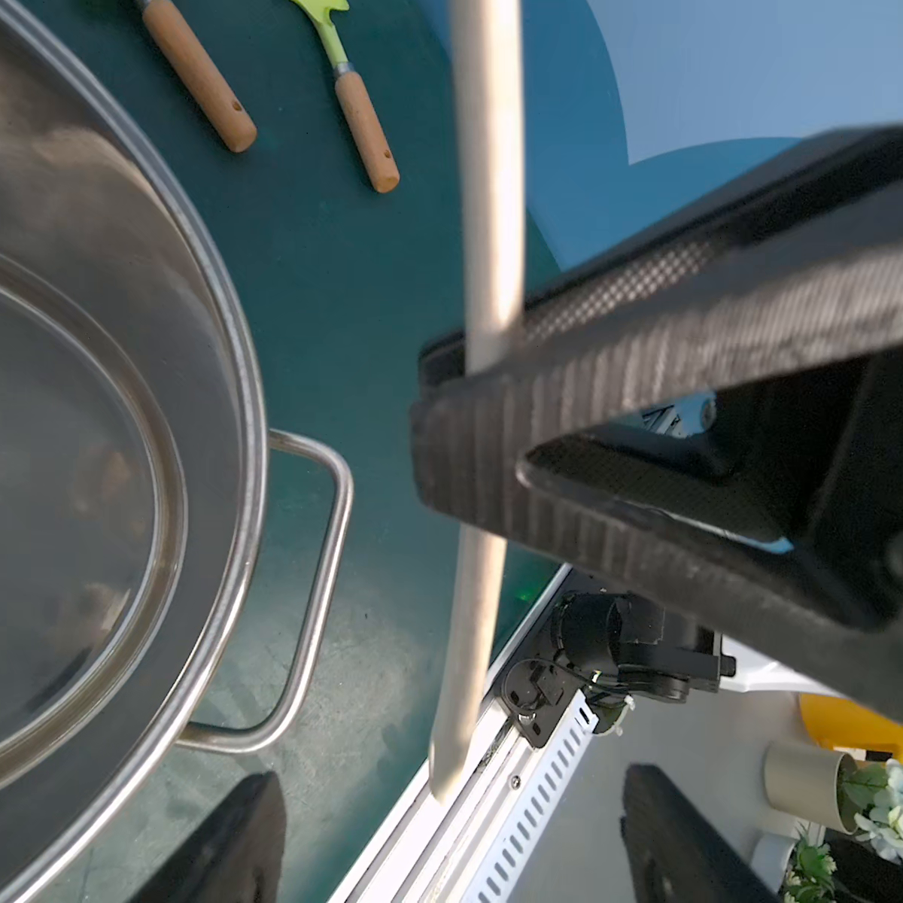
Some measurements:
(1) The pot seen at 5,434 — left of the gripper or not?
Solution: Yep
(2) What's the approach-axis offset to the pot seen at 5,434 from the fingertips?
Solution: 6.8 inches
